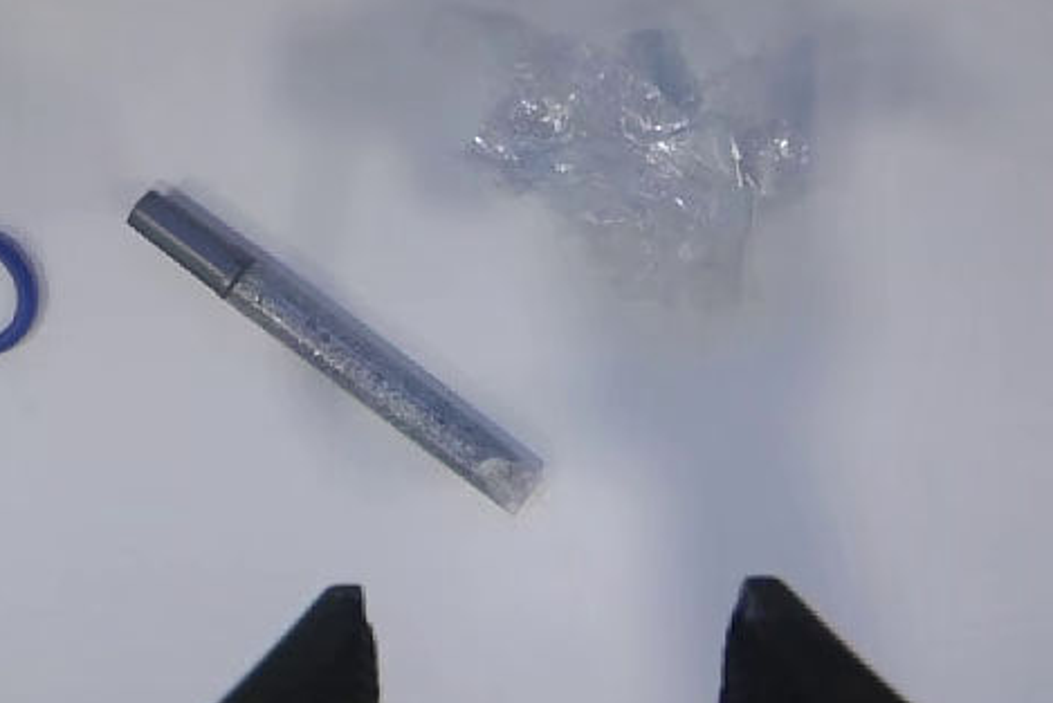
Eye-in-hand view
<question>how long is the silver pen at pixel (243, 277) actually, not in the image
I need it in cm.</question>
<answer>13.0 cm</answer>
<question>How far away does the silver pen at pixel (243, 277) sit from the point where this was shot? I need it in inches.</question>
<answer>11.6 in</answer>
